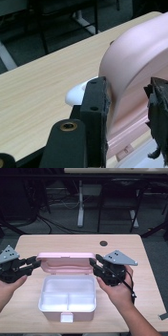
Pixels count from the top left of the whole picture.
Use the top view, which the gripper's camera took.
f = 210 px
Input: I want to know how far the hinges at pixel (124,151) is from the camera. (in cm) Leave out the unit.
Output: 22.3
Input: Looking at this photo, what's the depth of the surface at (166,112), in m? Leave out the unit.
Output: 0.075
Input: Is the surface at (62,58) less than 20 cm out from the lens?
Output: no
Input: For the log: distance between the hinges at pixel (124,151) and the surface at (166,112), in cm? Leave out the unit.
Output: 16.2
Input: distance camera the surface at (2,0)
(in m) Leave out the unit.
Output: 1.571
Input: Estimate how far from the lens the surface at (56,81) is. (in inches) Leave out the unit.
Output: 19.8
